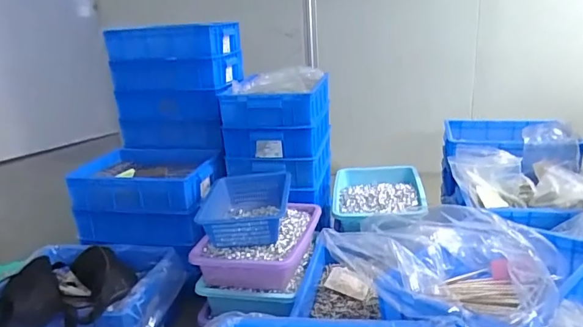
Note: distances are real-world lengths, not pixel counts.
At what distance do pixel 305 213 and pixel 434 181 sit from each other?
0.944 m

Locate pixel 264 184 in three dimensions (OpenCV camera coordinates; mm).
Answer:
(-85, 66, 1401)

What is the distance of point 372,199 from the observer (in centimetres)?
145.5

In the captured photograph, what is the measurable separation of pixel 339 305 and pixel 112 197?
77.0 cm

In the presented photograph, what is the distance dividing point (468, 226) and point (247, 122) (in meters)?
0.715

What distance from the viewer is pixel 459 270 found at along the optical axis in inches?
42.07

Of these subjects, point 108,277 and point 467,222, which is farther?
point 108,277

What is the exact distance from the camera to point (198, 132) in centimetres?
156.4

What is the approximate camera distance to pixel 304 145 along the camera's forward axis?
53.93 inches

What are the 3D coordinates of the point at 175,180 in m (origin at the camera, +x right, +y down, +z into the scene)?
(-0.347, 0.050, 1.338)

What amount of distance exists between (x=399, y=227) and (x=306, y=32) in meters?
1.459

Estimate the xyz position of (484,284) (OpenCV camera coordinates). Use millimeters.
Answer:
(434, 272, 1009)

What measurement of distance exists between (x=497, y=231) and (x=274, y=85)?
0.843 meters

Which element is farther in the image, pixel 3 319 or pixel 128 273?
pixel 128 273

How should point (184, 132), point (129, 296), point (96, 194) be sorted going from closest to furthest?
1. point (129, 296)
2. point (96, 194)
3. point (184, 132)

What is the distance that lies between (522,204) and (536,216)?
5.7 centimetres

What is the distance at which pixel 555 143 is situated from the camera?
1.370m

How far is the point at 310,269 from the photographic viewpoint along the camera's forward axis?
1.253 meters

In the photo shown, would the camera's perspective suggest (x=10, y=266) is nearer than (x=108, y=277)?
No

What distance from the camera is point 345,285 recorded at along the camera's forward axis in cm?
121.0

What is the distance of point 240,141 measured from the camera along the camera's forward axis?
145.9 cm

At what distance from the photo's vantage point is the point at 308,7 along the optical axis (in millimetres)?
2128

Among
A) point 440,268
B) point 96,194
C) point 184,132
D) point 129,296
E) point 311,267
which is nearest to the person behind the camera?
point 440,268
